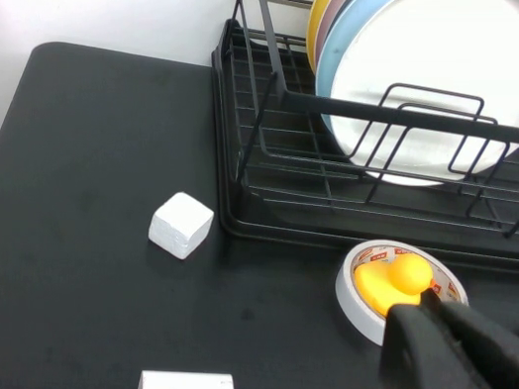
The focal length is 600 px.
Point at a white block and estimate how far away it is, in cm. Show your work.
Position in the image: (181, 225)
Edges: (164, 248), (196, 200)
Size in pixels = sqrt((196 - 164)^2 + (248 - 200)^2) = 58 px
Real size ≈ 4.5 cm
Depth = focal length * real size / size in pixels = 600 * 4.5 / 58 = 46.6 cm
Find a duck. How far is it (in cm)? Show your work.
Position in the image: (393, 280)
Edges: (360, 295), (431, 269)
Size in pixels = sqrt((431 - 360)^2 + (295 - 269)^2) = 76 px
Real size ≈ 5.6 cm
Depth = focal length * real size / size in pixels = 600 * 5.6 / 76 = 44.2 cm
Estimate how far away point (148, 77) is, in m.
0.657
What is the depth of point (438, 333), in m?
0.097
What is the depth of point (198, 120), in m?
0.611
